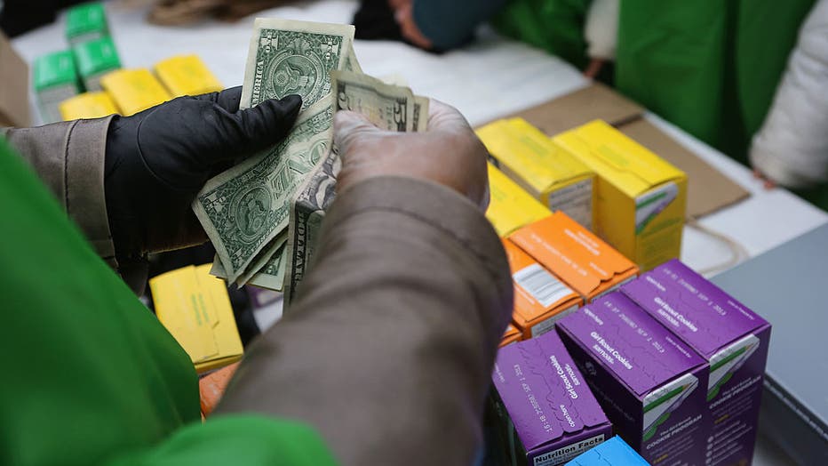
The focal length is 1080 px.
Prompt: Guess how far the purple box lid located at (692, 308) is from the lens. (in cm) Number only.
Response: 93.3

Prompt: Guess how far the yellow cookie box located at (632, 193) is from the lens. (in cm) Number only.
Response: 110.2

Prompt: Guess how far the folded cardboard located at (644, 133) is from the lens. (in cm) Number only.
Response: 141.0

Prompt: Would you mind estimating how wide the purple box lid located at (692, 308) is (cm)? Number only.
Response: 5.4

